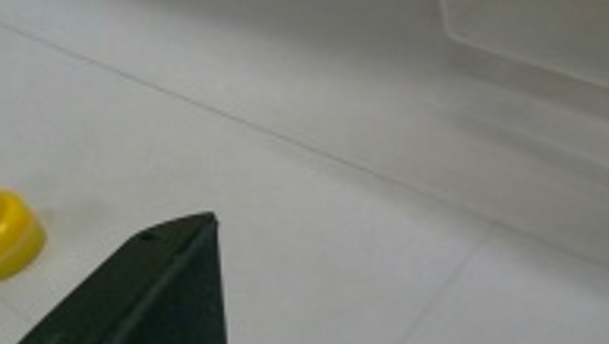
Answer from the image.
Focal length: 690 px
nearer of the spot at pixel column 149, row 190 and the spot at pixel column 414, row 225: The spot at pixel column 414, row 225.
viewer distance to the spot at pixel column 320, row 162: 22cm.
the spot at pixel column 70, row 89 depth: 29cm.
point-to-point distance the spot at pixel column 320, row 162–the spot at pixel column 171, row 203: 5cm.
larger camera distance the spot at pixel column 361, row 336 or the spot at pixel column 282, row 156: The spot at pixel column 282, row 156.
